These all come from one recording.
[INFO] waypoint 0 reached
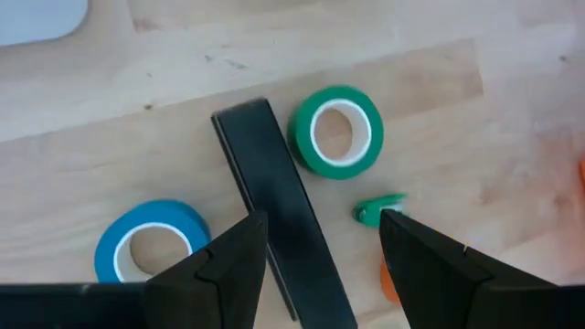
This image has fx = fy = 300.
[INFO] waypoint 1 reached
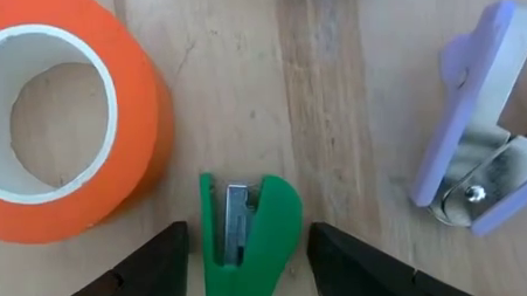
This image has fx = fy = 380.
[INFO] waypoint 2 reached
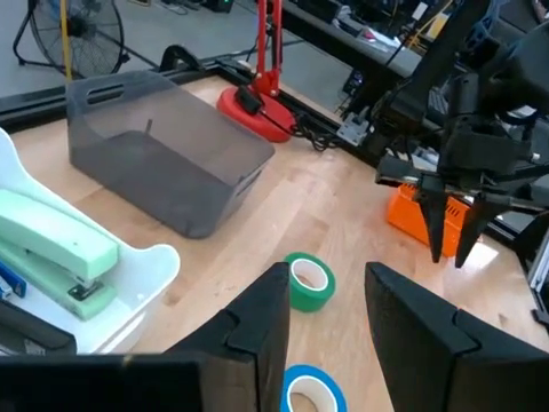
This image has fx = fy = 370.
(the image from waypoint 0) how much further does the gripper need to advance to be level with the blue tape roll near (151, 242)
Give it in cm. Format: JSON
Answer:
{"result_cm": 6.3}
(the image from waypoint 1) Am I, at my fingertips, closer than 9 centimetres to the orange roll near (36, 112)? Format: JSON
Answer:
{"result": true}
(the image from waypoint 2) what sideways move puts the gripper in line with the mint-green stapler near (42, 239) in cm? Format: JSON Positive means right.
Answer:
{"right_cm": -18.0}
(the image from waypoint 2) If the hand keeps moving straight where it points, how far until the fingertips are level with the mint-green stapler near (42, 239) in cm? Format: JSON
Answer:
{"result_cm": 13.2}
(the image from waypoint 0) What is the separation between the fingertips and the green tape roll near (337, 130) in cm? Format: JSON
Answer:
{"result_cm": 11.9}
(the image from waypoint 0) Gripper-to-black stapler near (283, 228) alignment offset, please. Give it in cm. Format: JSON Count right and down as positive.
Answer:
{"right_cm": -1.6, "down_cm": 3.2}
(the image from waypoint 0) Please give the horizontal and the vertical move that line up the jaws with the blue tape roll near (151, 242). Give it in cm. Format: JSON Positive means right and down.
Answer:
{"right_cm": -10.2, "down_cm": 5.4}
